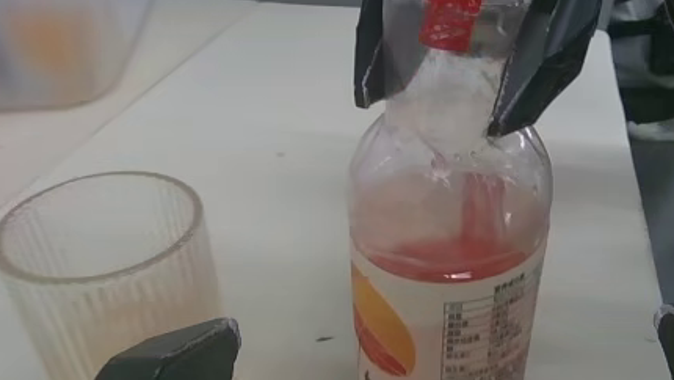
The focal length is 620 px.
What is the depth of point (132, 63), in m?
0.567
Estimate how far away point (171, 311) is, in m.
0.207
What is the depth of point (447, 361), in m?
0.188
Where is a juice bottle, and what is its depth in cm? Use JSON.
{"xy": [447, 201], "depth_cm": 16.4}
